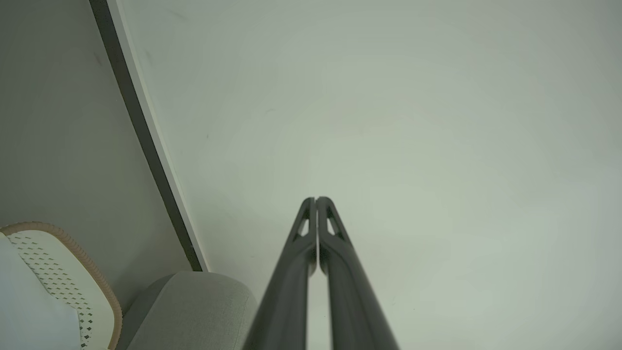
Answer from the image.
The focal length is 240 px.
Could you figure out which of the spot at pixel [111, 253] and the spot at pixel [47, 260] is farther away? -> the spot at pixel [111, 253]
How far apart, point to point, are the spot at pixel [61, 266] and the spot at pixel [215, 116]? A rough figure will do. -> 43 centimeters
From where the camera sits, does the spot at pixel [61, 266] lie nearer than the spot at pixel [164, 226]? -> yes
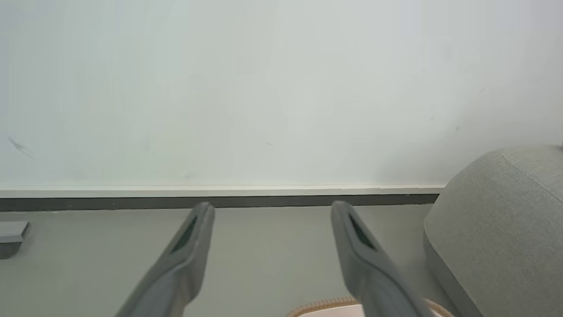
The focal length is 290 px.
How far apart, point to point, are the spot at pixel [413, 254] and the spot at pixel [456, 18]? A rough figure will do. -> 54 centimeters
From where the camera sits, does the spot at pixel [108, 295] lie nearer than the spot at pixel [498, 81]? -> yes
